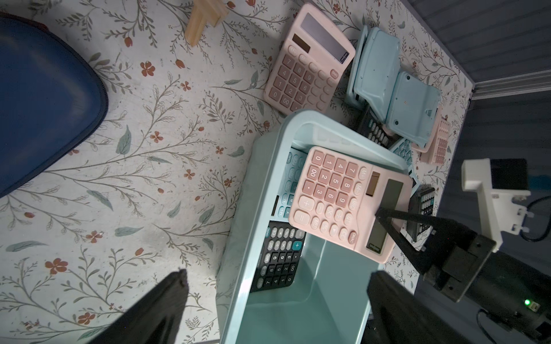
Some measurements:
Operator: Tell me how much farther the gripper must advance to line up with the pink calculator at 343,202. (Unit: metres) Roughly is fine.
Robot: 0.16
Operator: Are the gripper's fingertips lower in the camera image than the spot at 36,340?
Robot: no
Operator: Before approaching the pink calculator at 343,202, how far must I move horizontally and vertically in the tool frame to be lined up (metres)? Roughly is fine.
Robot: right: 0.10; down: 0.07
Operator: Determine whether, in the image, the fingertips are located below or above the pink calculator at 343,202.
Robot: below
